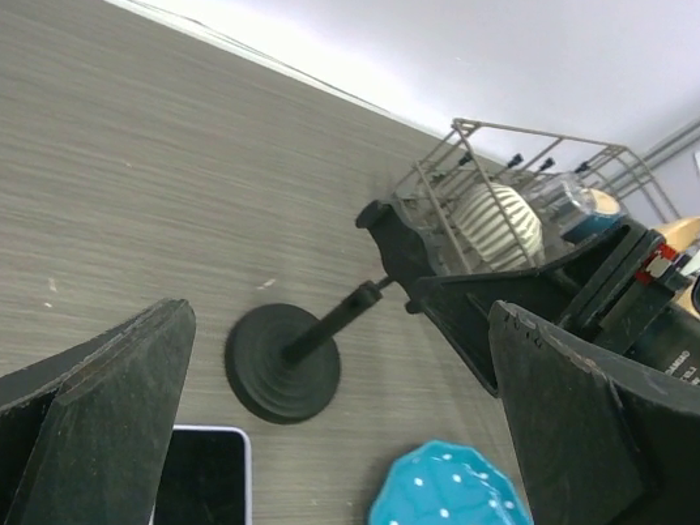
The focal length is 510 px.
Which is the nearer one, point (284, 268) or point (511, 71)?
point (284, 268)

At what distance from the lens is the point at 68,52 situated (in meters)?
0.52

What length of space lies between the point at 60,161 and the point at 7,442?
0.46 metres

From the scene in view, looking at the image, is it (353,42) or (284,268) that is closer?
(284,268)

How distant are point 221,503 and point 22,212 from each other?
0.918 ft

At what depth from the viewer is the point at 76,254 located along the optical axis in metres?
0.42

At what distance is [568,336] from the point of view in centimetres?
11.7

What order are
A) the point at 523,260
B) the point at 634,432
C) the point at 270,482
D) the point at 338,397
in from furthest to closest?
the point at 523,260 → the point at 338,397 → the point at 270,482 → the point at 634,432

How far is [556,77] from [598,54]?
6.4 cm

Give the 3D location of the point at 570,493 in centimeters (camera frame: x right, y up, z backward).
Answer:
(4.3, -4.5, -10.0)

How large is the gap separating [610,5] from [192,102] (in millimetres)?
567

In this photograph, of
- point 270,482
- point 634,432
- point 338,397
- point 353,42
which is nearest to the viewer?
point 634,432

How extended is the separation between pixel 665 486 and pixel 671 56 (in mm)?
888

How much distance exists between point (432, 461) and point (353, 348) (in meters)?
0.13

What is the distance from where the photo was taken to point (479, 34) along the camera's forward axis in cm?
70.8

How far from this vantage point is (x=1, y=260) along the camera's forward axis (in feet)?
1.27

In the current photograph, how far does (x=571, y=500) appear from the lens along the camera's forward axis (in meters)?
0.10

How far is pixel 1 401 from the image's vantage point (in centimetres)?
7.7

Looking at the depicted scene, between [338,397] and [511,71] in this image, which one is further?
[511,71]

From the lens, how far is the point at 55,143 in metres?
0.46

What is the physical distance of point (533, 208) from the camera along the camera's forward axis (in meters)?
0.70

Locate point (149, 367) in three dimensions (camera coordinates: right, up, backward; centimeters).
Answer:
(-4.6, -2.4, -11.8)

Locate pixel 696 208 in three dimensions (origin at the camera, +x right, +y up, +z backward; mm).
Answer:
(596, 93, -868)
